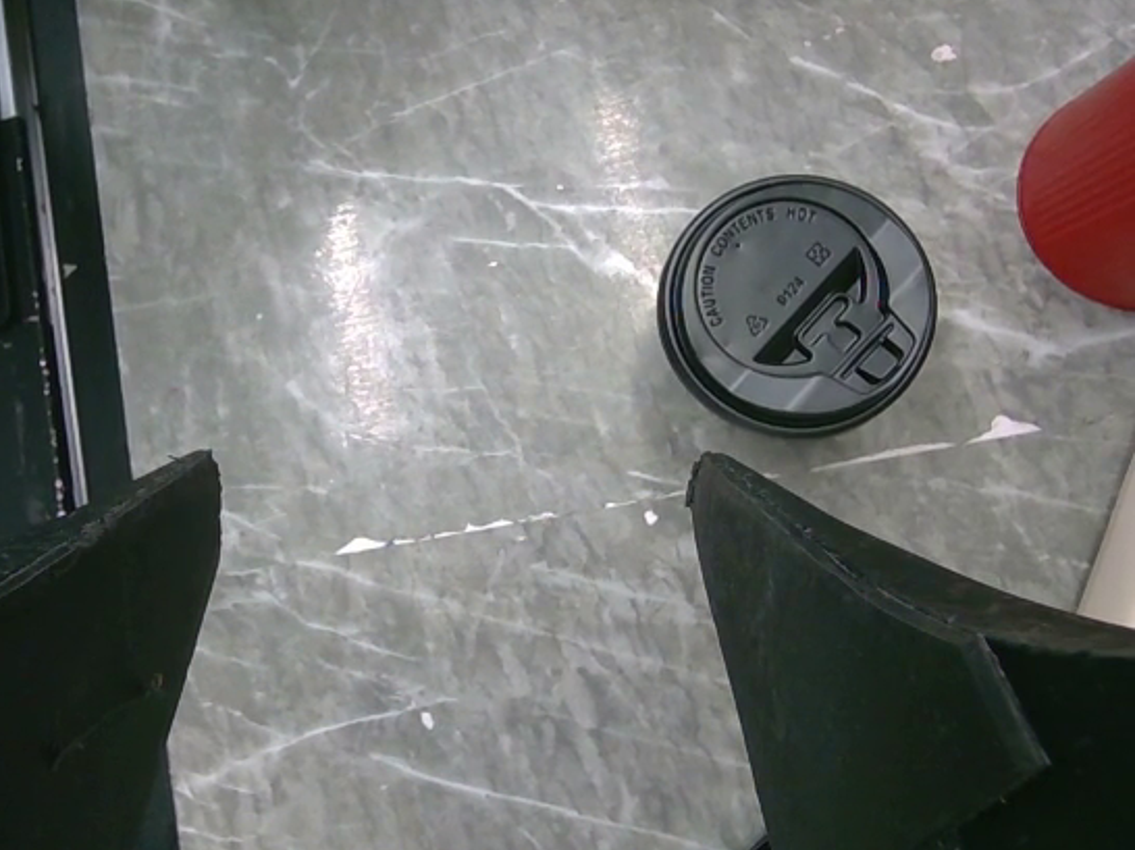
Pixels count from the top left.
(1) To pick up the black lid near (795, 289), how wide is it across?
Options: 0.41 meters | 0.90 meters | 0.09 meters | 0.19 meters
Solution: 0.09 meters
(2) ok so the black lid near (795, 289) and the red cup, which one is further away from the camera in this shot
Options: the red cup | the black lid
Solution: the red cup
